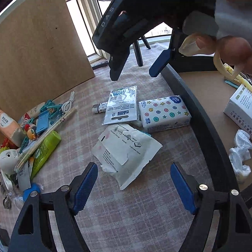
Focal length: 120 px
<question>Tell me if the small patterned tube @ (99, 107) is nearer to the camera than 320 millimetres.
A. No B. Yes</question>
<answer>B.</answer>
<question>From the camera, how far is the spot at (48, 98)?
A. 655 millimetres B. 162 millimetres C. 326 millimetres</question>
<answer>C.</answer>
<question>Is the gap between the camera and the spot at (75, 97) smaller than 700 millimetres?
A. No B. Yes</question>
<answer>B.</answer>
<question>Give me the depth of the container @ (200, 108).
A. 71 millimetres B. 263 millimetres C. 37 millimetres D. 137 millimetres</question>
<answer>D.</answer>
